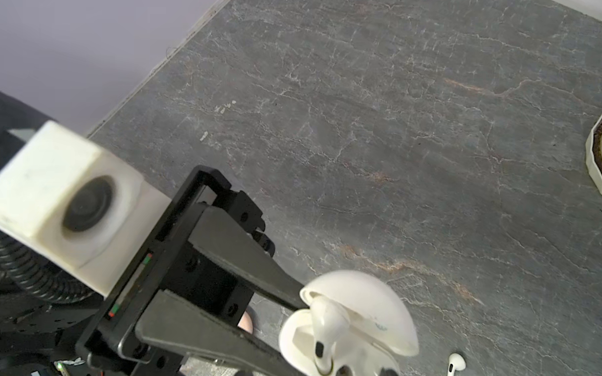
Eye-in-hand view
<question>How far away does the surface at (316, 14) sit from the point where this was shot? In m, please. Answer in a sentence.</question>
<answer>That's 0.572m.</answer>
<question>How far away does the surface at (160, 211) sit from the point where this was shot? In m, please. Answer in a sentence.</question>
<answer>That's 0.170m.</answer>
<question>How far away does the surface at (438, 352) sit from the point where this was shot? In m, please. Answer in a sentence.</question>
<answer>That's 0.353m.</answer>
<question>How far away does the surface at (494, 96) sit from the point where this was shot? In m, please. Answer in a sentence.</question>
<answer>That's 0.451m.</answer>
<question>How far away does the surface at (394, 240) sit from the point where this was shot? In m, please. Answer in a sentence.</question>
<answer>That's 0.407m.</answer>
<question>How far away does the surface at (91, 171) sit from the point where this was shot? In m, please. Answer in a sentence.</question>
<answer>That's 0.102m.</answer>
